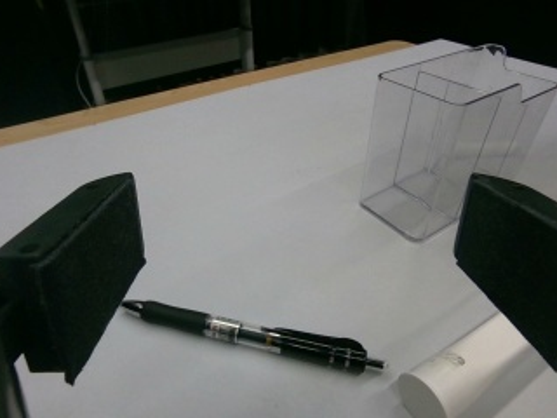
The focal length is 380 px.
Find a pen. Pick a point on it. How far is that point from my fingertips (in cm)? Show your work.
Where the fingertips would meet: at (306, 216), depth ≈ 11.2 cm
Pen: at (333, 352), depth ≈ 19.4 cm
Forward = object depth - fingertip depth = 19.4 - 11.2 = 8.2 cm
Right of the fingertips ≈ 2.1 cm
Down from the fingertips ≈ 7.2 cm
Distance = √(forward² + right² + down²) = √(8.2² + 2.1² + 7.2²) = 11.1 cm
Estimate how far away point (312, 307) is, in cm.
22.6
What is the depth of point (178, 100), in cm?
52.7
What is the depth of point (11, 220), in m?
0.29
